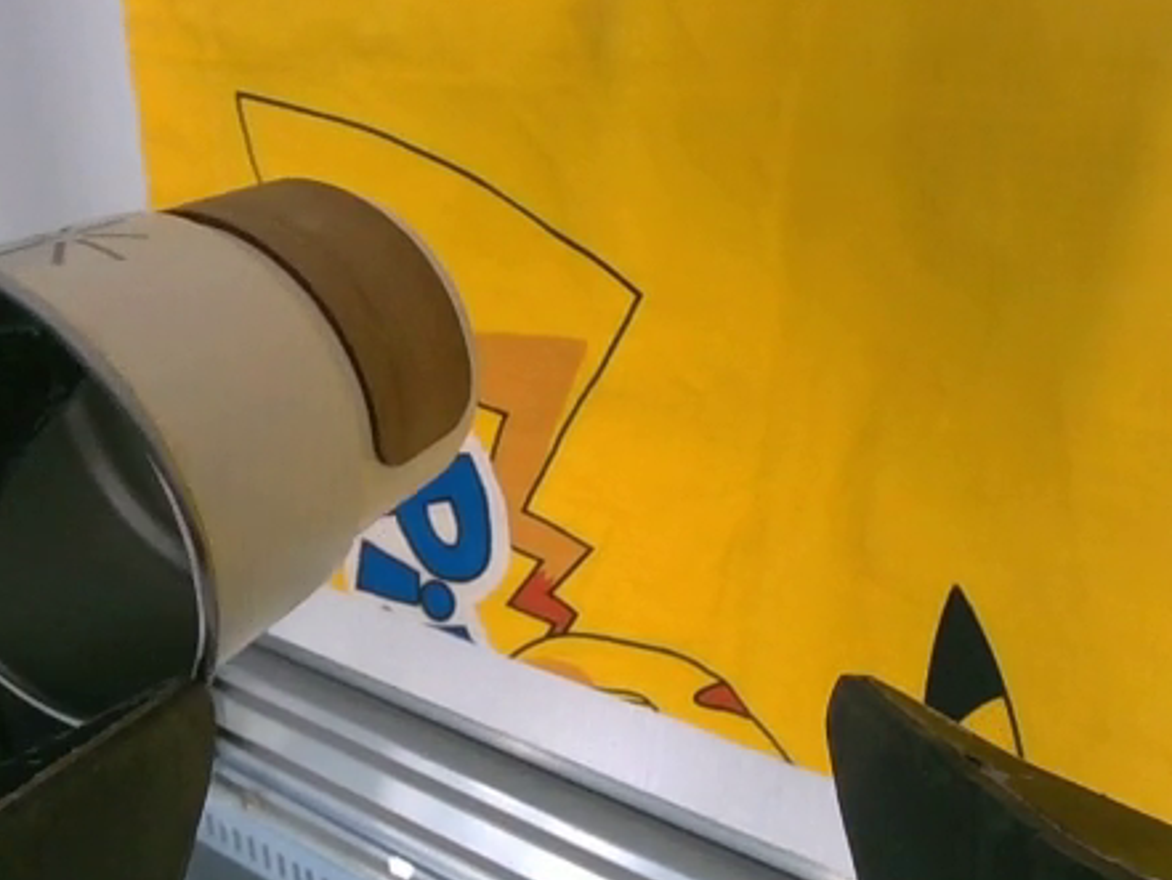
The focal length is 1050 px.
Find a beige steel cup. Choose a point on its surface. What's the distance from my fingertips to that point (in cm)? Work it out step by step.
Where the fingertips would meet: at (518, 688), depth ~ 14.9 cm
Beige steel cup: at (269, 338), depth ~ 15.2 cm
Ahead = object depth - fingertip depth = 15.2 - 14.9 = 0.3 cm
Right of the fingertips ~ -3.6 cm
Down from the fingertips ~ -5.0 cm
Total distance = sqrt(ahead**2 + right**2 + down**2) = sqrt(0.3**2 + (-3.6)**2 + (-5.0)**2) = 6.2 cm
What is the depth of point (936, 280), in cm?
26.7
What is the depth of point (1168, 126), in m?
0.228
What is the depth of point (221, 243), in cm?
15.9
